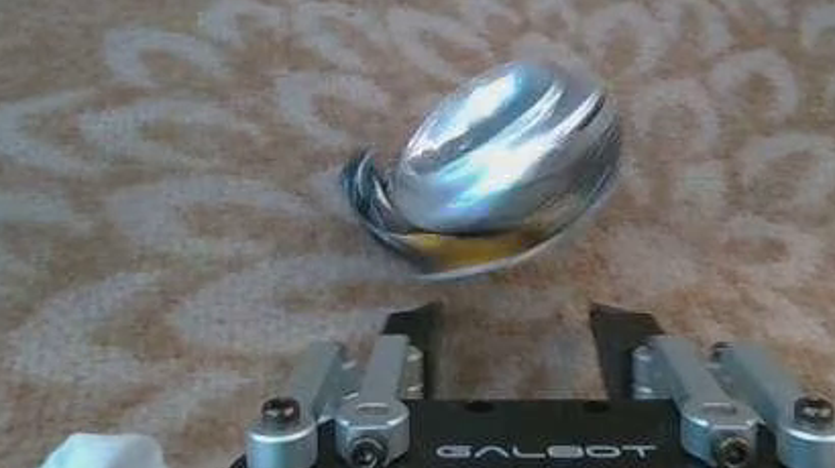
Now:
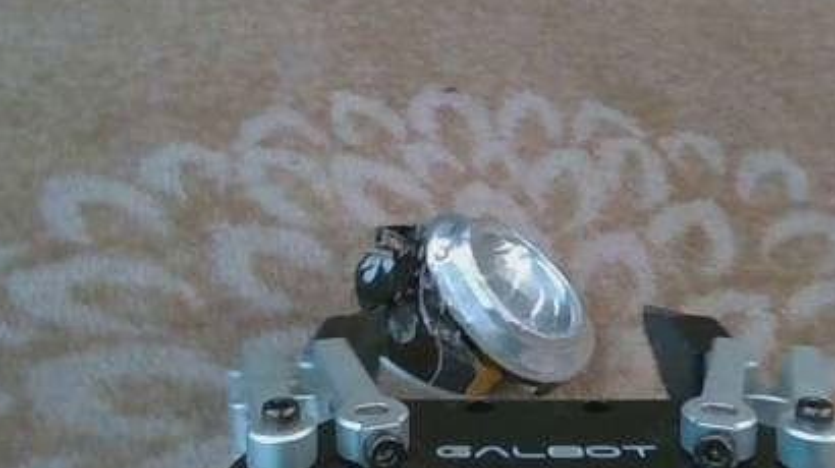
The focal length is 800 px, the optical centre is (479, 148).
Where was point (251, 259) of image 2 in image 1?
[312, 101]
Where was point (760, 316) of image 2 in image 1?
[826, 155]
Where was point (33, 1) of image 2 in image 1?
out of view
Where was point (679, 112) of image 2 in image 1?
out of view
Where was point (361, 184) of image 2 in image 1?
[417, 33]
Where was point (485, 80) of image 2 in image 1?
out of view
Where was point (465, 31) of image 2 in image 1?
out of view
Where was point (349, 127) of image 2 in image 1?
out of view
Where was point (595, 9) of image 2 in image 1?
out of view
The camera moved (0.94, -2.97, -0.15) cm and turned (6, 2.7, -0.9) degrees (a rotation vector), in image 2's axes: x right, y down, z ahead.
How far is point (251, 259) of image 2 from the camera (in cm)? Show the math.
Same point in image 1: (312, 101)
Lens distortion: small
Corrected for the turn = (312, 101) rotated by (-6, -2.7, 0.9) degrees = (272, 182)
Disparity in y = 182 − 259 = -77 px
Pixels from centre = 182 − 148 = 34 px
Depth = (focal length × move down − pixels from centre × move ahead) / disparity = (800 × (-2.97) − 34 × (-0.15)) / (-77) = (-2376 − (-5.1)) / (-77) = -2370.9 / (-77) = 30.8 cm
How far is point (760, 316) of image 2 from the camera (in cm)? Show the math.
Same point in image 1: (826, 155)
Lens distortion: small
Corrected for the turn = (826, 155) rotated by (-6, -2.7, 0.9) degrees = (783, 243)
Disparity in y = 243 − 316 = -73 px
Pixels from centre = 243 − 148 = 95 px
Depth = (focal length × move down − pixels from centre × move ahead) / disparity = (800 × (-2.97) − 95 × (-0.15)) / (-73) = (-2376 − (-14.25)) / (-73) = -2361.75 / (-73) = 32.4 cm
